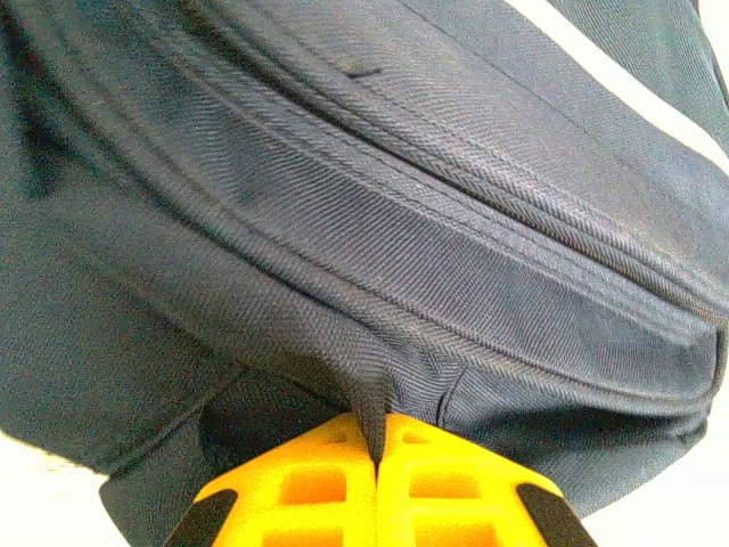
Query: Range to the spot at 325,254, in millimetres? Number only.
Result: 87
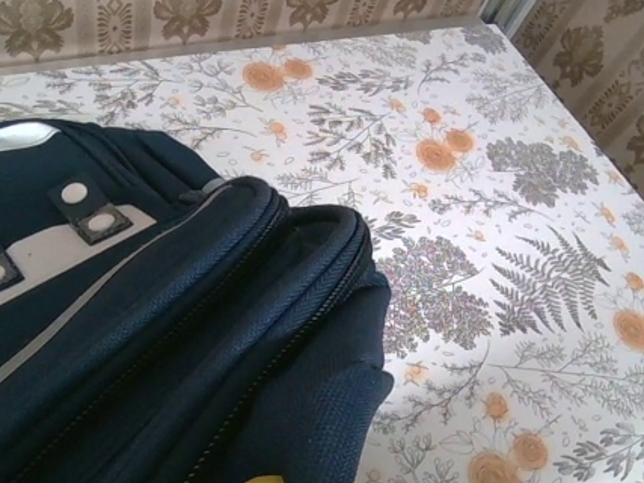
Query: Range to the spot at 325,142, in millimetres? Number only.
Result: 547
